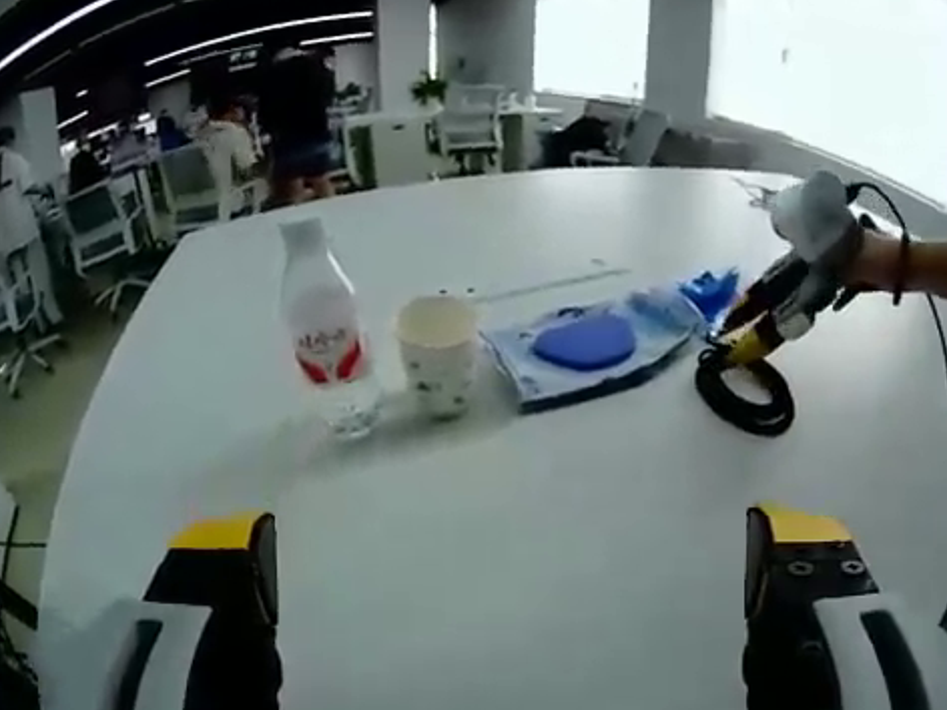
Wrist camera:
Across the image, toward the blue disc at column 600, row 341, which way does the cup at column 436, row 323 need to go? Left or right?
right
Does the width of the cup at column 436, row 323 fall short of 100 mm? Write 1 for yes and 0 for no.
1
